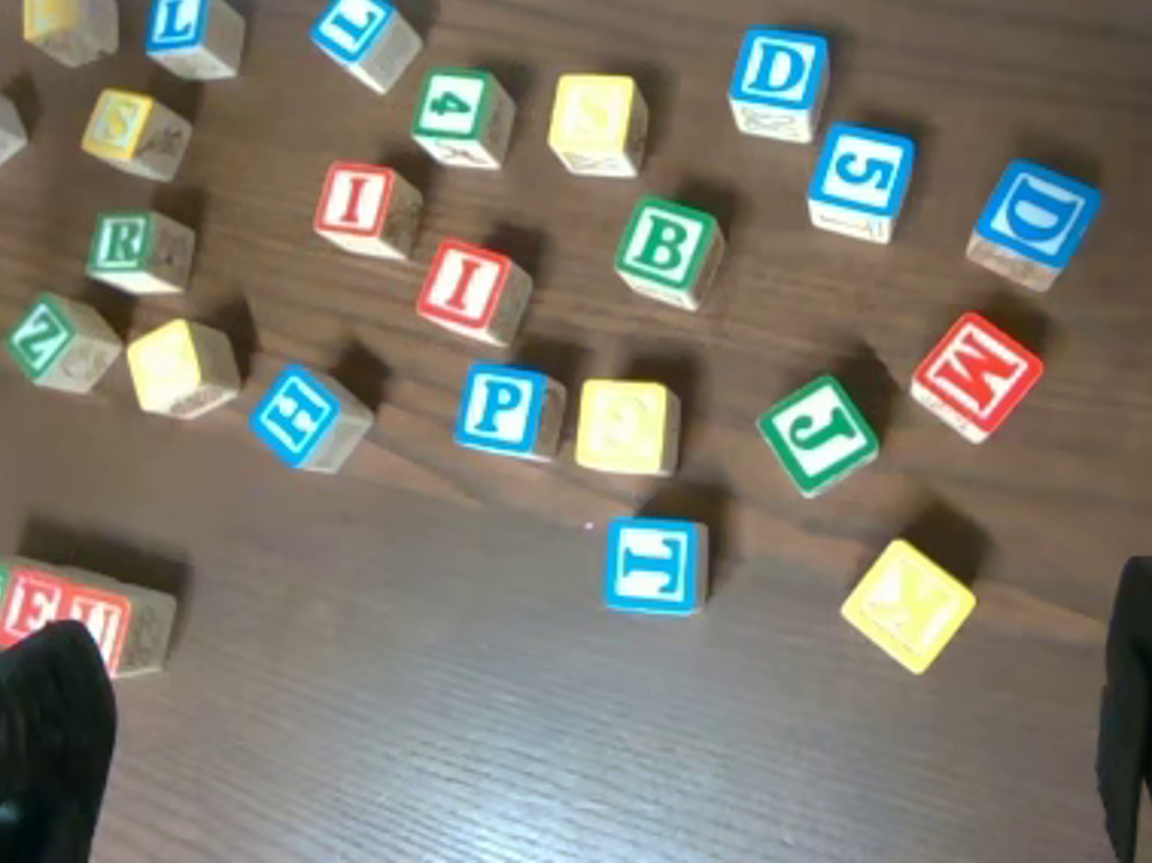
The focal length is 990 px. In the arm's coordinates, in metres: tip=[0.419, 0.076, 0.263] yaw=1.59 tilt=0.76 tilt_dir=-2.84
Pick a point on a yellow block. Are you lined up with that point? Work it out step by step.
Yellow block: at (910, 606)
Where the gripper would land if it went straight down: (775, 632)
Offset right in the image ≈ 0.044 m
Offset up in the image ≈ 0.009 m
Image right, in the arm's axes = (cos(yaw), sin(yaw)) = (cos(1.59), sin(1.59)) = (-0.019, 1.000)
Image up, in the arm's axes = (-sin(yaw), cos(yaw)) = (-1.000, -0.019)
Move = offset right × image right + offset up × image up = 0.044 × (-0.019, 1.000) + 0.009 × (-1.000, -0.019) = (-0.010, 0.044) m
Target = tip + move = (0.419, 0.076) + (-0.010, 0.044) = (0.409, 0.120) m
Distance to move = √((-0.010)² + 0.044²) = 0.045 m
Lined up (within 0.02 m)? 0.045 ≥ 0.02, so no
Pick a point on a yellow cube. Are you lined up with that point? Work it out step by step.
Yellow cube: at (627, 408)
Where the gripper would land if it went straight down: (775, 632)
Offset right in the image ≈ -0.046 m
Offset up in the image ≈ 0.075 m
Image right, in the arm's axes = (cos(yaw), sin(yaw)) = (cos(1.59), sin(1.59)) = (-0.019, 1.000)
Image up, in the arm's axes = (-sin(yaw), cos(yaw)) = (-1.000, -0.019)
Move = offset right × image right + offset up × image up = -0.046 × (-0.019, 1.000) + 0.075 × (-1.000, -0.019) = (-0.074, -0.047) m
Target = tip + move = (0.419, 0.076) + (-0.074, -0.047) = (0.345, 0.029) m
Distance to move = √((-0.074)² + (-0.047)²) = 0.088 m
Lined up (within 0.02 m)? 0.088 ≥ 0.02, so no
